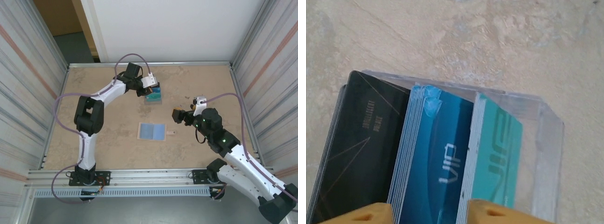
* **measured depth of point 536,193:** 18 centimeters
* **est. distance point 502,99 to point 525,9:** 7 centimeters
* **point 525,9 to point 451,103 depth separation:** 7 centimeters
* **depth margin point 567,181 over point 434,96:** 3 centimeters
* **estimated depth of point 530,62:** 20 centimeters
* **point 502,99 z distance from camera:** 20 centimeters
* **true distance point 567,181 to point 536,193:** 2 centimeters
